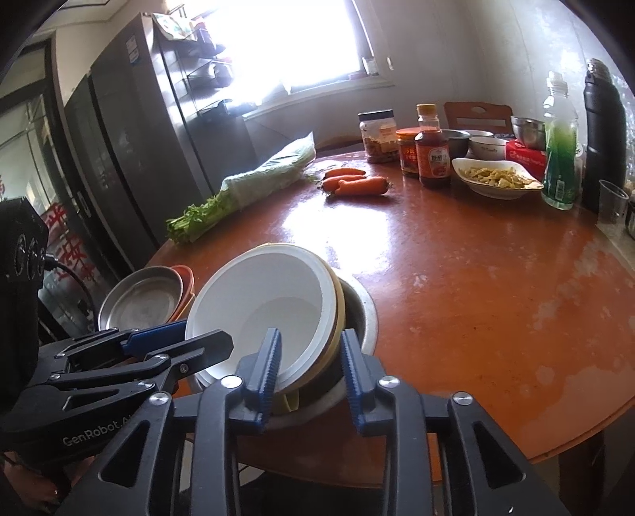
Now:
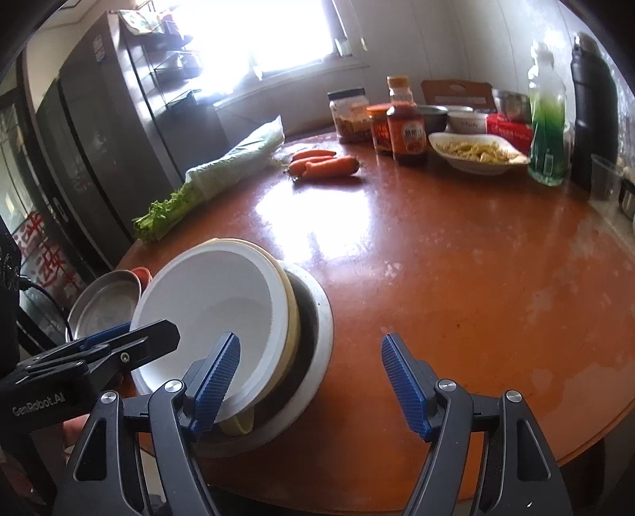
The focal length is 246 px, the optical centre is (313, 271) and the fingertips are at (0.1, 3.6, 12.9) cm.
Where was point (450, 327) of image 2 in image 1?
[469, 329]
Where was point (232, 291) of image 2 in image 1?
[287, 288]
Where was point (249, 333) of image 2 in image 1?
[293, 327]
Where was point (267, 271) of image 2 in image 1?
[320, 272]
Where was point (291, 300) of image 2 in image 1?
[339, 298]
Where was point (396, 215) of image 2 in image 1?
[422, 233]
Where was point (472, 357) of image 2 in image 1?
[487, 354]
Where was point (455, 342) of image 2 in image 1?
[472, 342]
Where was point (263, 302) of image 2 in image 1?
[312, 300]
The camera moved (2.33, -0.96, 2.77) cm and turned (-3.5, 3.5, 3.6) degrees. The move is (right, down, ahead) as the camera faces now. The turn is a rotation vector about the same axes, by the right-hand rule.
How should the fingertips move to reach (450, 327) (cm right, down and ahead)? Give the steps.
In image 1: (469, 329)
Lens distortion: too large to triangulate
Estimated depth ≈ 14.8 cm
Right of the camera ≈ 9.5 cm
Down from the camera ≈ 3.8 cm
From the fingertips = (right, down, depth) - fingertips = (9.5, 3.8, 14.8) - (0.1, 3.6, 12.9) = (9.4, 0.2, 1.9) cm
Would the fingertips close on that exact spot? no
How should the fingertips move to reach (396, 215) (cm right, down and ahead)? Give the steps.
In image 1: (422, 233)
Lens distortion: small
Without the rotation = (422, 233) rotated by (3.5, -3.5, -3.6) degrees = (403, 212)
Disparity in x = 403 - 396 = 7 px, too small to triangulate
Estimated depth ≈ 26.2 cm
Right of the camera ≈ 9.4 cm
Down from the camera ≈ -6.4 cm
From the fingertips = (right, down, depth) - fingertips = (9.4, -6.4, 26.2) - (0.1, 3.6, 12.9) = (9.3, -10.0, 13.3) cm
Would the fingertips close on that exact spot? no
